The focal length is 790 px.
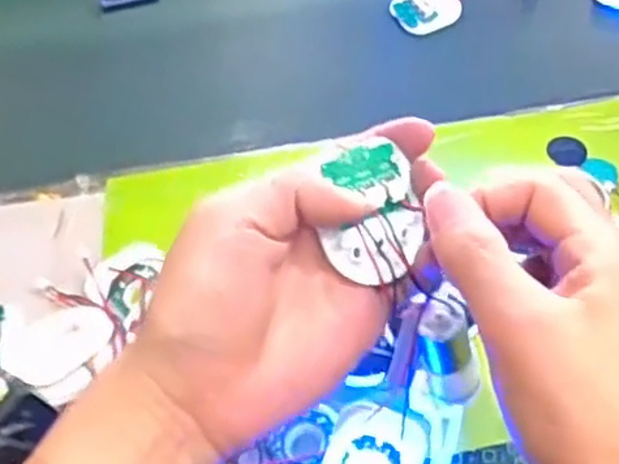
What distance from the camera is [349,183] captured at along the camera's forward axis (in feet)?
1.031

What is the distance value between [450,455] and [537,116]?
27.7 cm

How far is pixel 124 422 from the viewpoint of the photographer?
28.4 centimetres

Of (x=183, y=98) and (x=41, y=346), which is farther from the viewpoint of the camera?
(x=183, y=98)

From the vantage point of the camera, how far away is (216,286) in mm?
277

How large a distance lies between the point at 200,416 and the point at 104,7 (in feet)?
1.711

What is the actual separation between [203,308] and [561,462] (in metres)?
0.128

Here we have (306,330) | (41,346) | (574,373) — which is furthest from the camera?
(41,346)

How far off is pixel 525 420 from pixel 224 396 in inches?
4.24

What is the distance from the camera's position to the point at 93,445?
0.926ft

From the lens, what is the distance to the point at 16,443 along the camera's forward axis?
11.86 inches

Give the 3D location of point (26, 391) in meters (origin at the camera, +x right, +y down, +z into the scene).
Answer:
(-0.107, 0.061, 0.318)

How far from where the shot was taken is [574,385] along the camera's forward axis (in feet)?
0.787

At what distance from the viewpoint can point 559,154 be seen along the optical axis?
1.797 feet

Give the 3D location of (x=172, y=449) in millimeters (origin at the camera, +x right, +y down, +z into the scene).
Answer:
(-48, 77, 288)

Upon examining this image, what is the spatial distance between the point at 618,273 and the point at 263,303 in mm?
125

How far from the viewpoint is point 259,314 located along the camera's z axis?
28.9 cm

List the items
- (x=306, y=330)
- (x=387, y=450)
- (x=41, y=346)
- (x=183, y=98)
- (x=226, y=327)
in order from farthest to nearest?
(x=183, y=98), (x=41, y=346), (x=387, y=450), (x=306, y=330), (x=226, y=327)

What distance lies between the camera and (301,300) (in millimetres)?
309

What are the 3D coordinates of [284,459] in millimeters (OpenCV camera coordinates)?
(-13, 122, 430)

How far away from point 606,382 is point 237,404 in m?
0.130

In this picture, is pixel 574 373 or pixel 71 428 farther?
pixel 71 428
